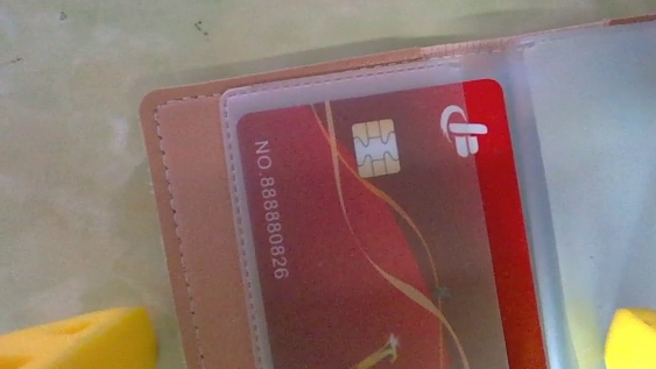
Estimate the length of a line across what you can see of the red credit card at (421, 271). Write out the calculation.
True size ~ 5.7 cm
Opposite edges: (250, 295), (528, 257)
Size in the image = sqrt((528 - 250)**2 + (295 - 257)**2) = 281 px
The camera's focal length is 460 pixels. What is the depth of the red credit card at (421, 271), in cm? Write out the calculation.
Distance = focal length * true size / size in the image = 460 * 5.7 / 281 = 9.3 cm
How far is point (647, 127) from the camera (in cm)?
9.9
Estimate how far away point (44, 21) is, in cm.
9.7
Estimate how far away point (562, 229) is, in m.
0.095
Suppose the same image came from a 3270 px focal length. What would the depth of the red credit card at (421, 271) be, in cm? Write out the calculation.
Distance = focal length * true size / size in the image = 3270 * 5.7 / 281 = 66.3 cm
